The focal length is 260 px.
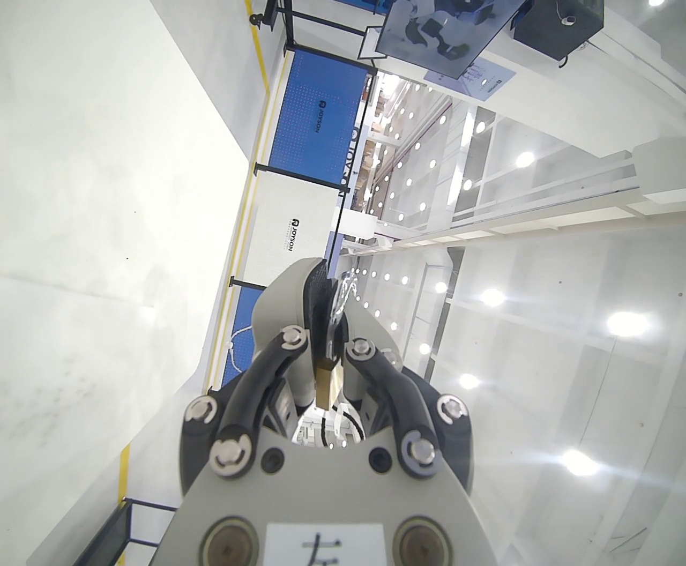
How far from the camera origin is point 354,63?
300.7 centimetres

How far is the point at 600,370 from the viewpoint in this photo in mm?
4637

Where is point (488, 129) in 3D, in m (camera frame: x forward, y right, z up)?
(6.347, 3.978, 3.913)

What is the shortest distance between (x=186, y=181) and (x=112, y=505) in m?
2.352

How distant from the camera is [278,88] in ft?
9.909

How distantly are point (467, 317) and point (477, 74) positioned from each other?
552.8 cm

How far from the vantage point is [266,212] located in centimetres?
323.9

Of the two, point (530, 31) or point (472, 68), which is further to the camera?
point (472, 68)

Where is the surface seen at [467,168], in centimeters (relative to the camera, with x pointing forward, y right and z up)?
(670.7, 357.7, 305.3)

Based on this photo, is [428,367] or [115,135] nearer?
[115,135]

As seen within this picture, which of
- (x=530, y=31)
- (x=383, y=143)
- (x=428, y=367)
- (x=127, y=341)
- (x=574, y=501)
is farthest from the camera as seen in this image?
(x=383, y=143)

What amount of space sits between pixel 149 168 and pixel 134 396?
355mm

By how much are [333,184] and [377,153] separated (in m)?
6.349

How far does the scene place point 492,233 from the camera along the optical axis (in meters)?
6.372

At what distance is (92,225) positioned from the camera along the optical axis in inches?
9.50

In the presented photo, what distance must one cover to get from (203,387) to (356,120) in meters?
3.793

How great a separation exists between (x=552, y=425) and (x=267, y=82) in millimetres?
7730

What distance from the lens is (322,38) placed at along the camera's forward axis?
2798 mm

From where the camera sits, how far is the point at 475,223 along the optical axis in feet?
21.034

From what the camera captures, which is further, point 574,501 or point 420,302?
point 420,302

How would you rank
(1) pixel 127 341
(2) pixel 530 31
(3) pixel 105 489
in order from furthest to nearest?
(2) pixel 530 31 > (3) pixel 105 489 > (1) pixel 127 341

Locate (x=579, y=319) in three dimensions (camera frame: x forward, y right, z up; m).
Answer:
(5.050, 5.105, -0.775)

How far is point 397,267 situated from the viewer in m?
8.774
